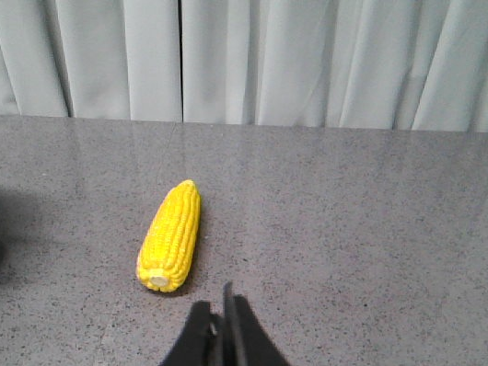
the yellow corn at 165,255 lateral offset from jaws: left 4.9cm
the yellow corn at 165,255 range from camera: 41.8cm
